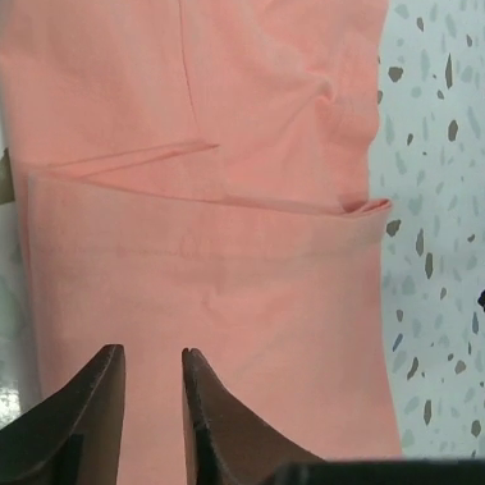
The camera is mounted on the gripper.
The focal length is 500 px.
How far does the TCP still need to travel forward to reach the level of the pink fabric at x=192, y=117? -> 0.135 metres
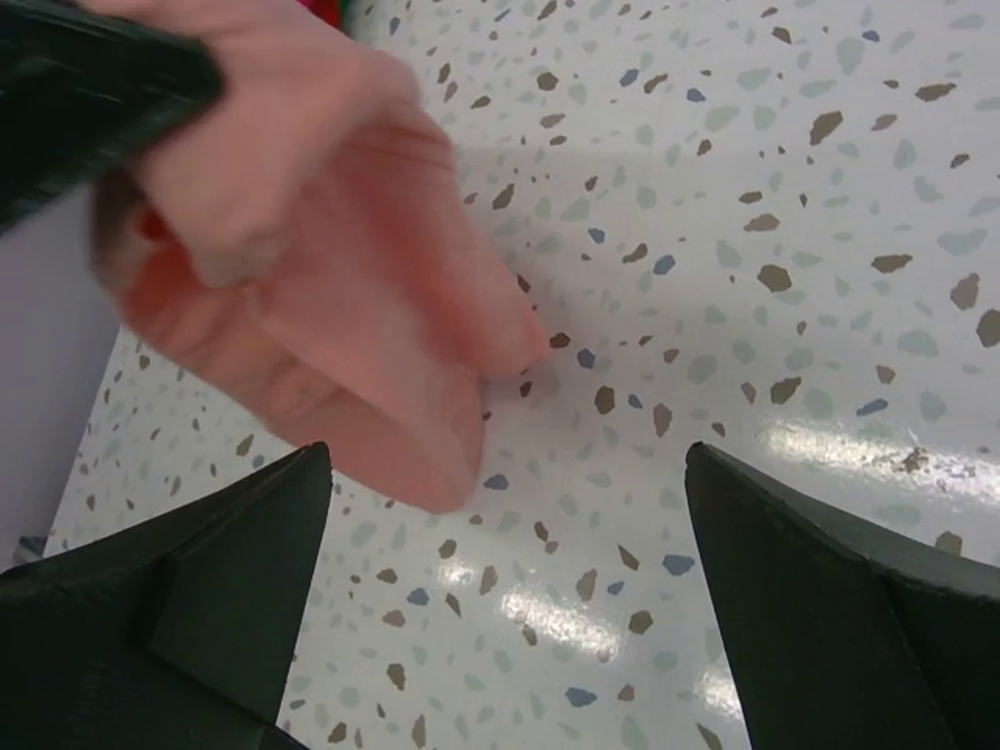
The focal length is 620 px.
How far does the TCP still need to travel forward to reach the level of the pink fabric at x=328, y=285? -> 0.093 metres
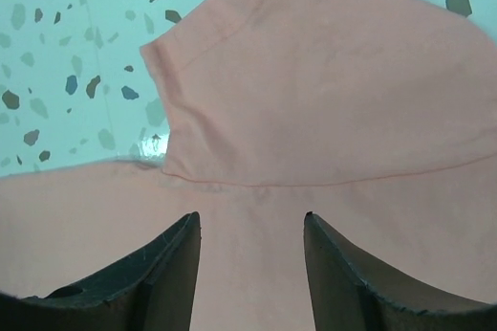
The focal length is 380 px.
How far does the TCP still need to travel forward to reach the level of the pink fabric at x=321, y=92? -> 0.107 metres
